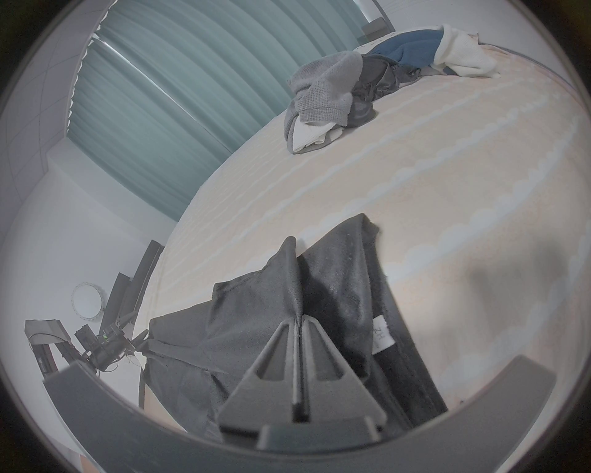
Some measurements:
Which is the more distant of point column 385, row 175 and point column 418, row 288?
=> point column 385, row 175
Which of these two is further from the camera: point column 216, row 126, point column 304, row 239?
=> point column 216, row 126
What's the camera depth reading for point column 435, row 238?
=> 3.6 inches
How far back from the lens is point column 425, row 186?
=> 4.4 inches
